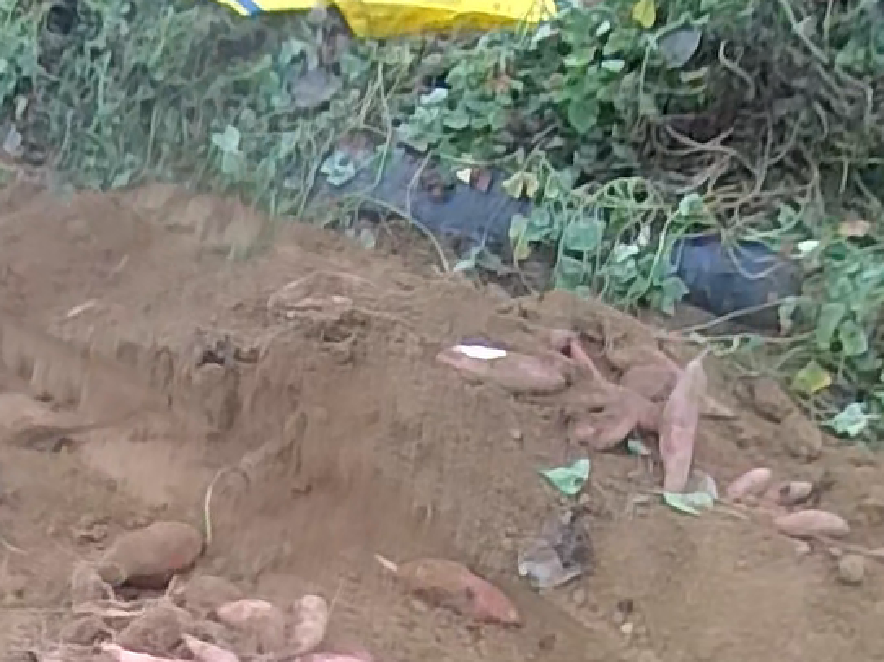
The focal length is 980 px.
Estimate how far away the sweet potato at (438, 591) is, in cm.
156.5
